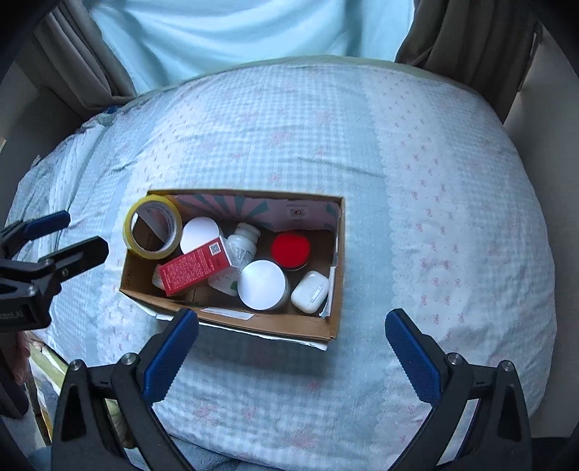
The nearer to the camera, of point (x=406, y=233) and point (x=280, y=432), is point (x=280, y=432).
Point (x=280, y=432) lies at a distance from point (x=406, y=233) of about 376 mm.
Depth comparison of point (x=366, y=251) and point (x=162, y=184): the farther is point (x=162, y=184).
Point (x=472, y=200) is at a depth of 320 mm.
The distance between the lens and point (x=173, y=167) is 432 mm.
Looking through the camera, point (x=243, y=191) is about 276 mm away.
